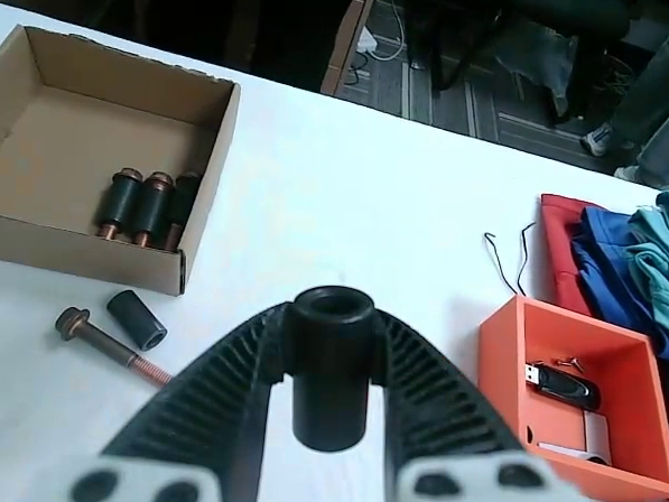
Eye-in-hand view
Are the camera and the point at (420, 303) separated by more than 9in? Yes.
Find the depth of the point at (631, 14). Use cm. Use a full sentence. The point at (631, 14) has a depth from the camera of 138.5cm.
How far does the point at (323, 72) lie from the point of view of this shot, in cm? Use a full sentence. The point at (323, 72) lies at roughly 100.1cm from the camera.
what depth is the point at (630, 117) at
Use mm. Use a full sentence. The point at (630, 117) appears at a camera distance of 1439mm.
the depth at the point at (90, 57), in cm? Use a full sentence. The point at (90, 57) has a depth from the camera of 36.1cm.
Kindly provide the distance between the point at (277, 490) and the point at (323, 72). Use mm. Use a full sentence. The real-world distance between the point at (277, 490) and the point at (323, 72) is approximately 872mm.
